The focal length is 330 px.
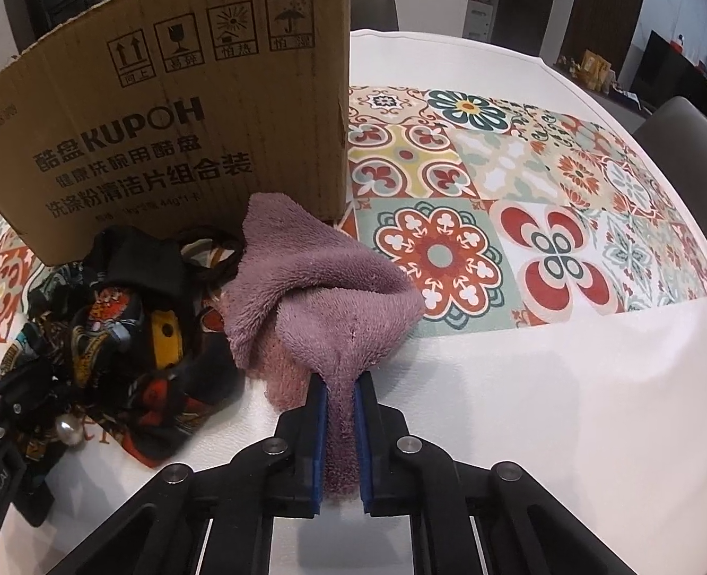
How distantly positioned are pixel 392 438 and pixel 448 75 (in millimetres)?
439

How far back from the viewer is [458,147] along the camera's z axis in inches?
10.00

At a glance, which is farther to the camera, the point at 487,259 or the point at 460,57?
the point at 460,57

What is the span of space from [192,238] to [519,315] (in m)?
0.196

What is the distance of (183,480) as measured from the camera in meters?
0.061

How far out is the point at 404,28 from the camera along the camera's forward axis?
3.464ft

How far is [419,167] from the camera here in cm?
23.3

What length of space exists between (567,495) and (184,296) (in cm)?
21.2

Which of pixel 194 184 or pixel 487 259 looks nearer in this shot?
pixel 194 184

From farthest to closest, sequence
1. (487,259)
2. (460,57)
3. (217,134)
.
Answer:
(460,57)
(487,259)
(217,134)

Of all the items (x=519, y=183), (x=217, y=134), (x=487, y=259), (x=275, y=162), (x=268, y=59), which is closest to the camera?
(x=268, y=59)

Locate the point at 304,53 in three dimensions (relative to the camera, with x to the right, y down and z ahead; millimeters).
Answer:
(-18, -91, 102)

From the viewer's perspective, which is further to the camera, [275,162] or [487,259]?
[487,259]

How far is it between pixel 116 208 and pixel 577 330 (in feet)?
0.925

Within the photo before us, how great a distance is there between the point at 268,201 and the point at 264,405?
0.322 ft

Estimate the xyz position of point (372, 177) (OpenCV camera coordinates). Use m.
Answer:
(0.014, -0.079, 0.224)

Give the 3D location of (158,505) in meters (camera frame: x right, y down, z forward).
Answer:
(-0.043, 0.048, 0.051)

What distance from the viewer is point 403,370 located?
15.2 cm

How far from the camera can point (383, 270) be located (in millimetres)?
148

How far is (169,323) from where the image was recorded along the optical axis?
0.124m

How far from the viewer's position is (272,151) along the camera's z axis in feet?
0.465

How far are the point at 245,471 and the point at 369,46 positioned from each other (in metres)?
0.551

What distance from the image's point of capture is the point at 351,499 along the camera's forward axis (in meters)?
0.119
